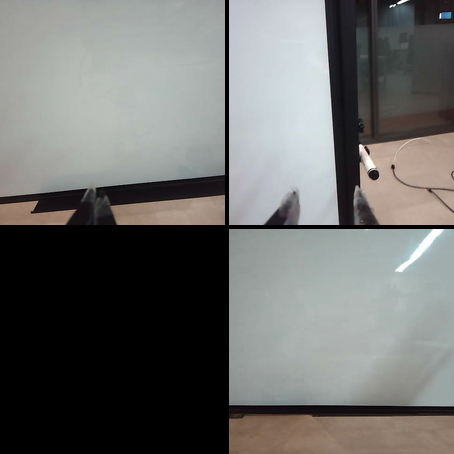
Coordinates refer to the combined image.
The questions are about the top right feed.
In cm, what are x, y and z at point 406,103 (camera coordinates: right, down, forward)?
(66.2, -9.3, 215.9)

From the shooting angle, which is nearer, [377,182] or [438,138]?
[377,182]

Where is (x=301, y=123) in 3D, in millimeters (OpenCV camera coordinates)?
(-58, 15, 312)

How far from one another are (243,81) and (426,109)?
2.223 metres

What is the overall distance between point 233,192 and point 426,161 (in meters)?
1.875

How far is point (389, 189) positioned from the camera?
1577mm

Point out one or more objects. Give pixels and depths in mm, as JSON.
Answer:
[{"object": "pen", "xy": [368, 163], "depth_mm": 313}]

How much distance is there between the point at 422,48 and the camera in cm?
203.0

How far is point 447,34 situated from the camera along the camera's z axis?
206.0cm

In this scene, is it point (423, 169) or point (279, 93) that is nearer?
point (279, 93)

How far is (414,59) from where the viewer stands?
6.691 ft

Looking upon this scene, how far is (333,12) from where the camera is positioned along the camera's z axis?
276 mm

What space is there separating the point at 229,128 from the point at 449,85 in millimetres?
2353

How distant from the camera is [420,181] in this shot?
1.653m

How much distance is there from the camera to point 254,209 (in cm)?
33.8

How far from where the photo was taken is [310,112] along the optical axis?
310 mm

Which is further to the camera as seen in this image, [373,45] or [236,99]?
[373,45]

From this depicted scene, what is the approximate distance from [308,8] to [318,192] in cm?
27.4
